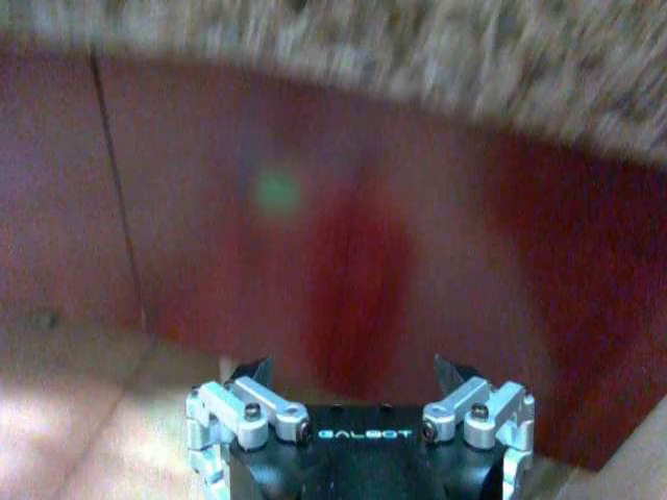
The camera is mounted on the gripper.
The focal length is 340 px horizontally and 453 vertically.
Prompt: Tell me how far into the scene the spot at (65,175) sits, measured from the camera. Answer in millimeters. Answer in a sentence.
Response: From the viewpoint of this photo, the spot at (65,175) is 462 millimetres away.

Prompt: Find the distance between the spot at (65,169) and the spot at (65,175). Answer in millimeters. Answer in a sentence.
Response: The spot at (65,169) and the spot at (65,175) sit about 7 millimetres from each other.

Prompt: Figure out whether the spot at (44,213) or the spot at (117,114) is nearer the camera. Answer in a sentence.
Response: The spot at (117,114) and the spot at (44,213) differ in depth, and the closer of them is the spot at (117,114).

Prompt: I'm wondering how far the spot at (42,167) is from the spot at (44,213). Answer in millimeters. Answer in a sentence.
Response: The real-world distance between the spot at (44,213) and the spot at (42,167) is approximately 62 millimetres.

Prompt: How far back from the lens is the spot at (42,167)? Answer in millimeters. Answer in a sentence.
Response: The distance from the camera to the spot at (42,167) is 464 millimetres.

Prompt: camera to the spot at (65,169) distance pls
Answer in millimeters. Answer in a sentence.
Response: The spot at (65,169) lies at roughly 460 millimetres from the camera.

